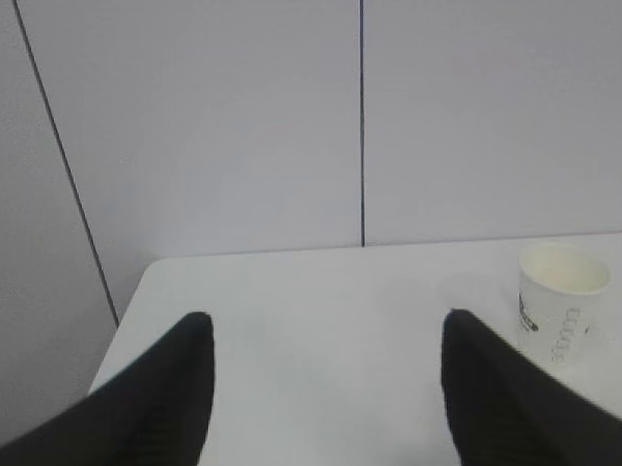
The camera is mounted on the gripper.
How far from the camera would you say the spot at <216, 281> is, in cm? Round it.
around 72 cm
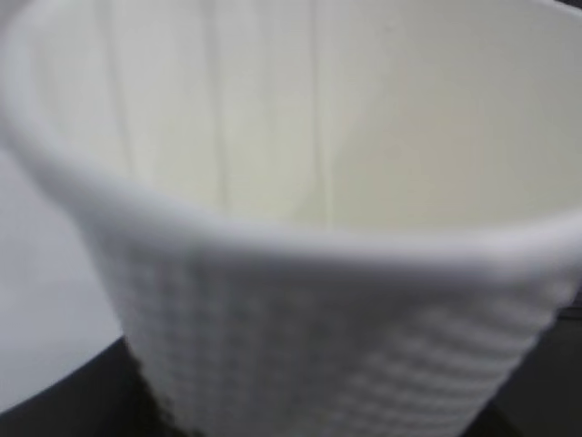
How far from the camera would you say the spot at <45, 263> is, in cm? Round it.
around 49 cm
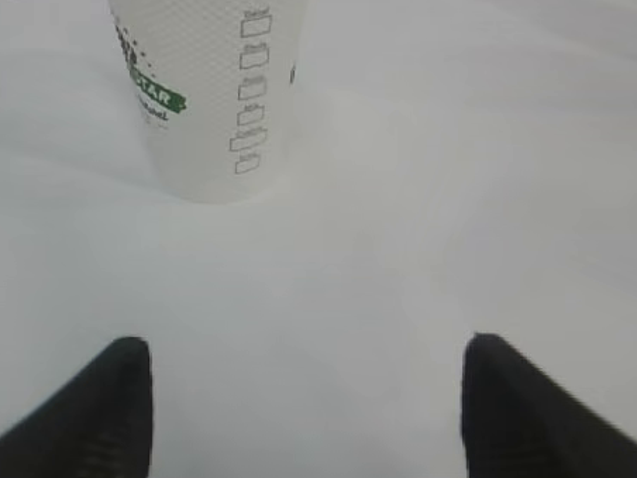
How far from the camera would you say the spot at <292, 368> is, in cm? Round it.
around 25 cm
